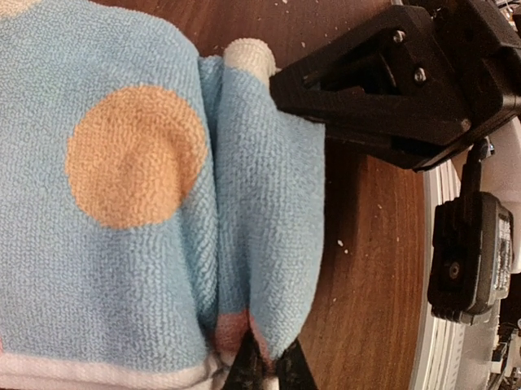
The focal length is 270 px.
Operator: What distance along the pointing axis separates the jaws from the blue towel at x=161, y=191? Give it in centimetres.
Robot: 0.9 cm
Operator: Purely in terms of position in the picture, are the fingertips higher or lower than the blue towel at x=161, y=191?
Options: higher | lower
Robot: lower
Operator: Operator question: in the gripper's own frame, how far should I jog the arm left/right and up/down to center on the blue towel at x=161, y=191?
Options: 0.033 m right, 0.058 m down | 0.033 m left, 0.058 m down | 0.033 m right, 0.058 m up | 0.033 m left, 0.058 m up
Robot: 0.033 m left, 0.058 m up
